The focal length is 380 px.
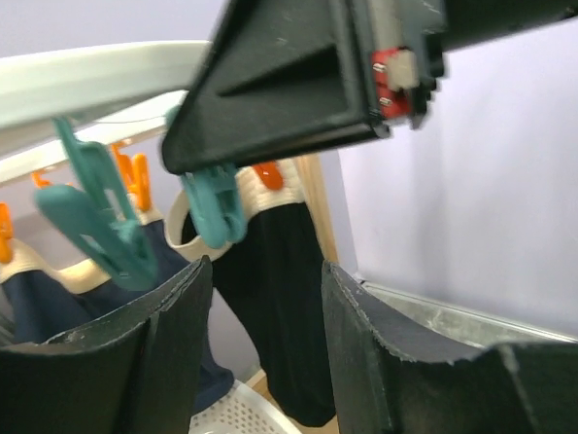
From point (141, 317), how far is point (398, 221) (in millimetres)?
713

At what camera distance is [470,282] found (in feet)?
2.308

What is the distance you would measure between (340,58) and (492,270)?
26.27 inches

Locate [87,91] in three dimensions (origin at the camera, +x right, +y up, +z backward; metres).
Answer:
(-0.059, 0.037, -0.110)

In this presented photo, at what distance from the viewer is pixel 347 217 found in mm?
833

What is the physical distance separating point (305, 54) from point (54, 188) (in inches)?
3.28

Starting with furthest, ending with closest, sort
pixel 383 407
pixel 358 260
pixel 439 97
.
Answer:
pixel 358 260 → pixel 439 97 → pixel 383 407

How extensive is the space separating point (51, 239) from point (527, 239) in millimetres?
668

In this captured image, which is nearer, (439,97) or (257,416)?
(257,416)

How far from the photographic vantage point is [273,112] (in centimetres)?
12.5

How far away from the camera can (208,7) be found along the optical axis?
19.97 inches

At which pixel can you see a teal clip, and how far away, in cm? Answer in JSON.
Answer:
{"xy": [212, 205], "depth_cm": 14.4}

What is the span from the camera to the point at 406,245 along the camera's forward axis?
76.6 centimetres

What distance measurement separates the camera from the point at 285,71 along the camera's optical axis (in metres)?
0.121

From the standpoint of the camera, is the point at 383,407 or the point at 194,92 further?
the point at 194,92

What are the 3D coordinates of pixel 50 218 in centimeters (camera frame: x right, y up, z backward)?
(-7.1, 0.0, -11.1)

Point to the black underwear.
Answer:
(278,317)

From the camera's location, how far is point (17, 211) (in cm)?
37.8

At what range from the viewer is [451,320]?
2.186 feet
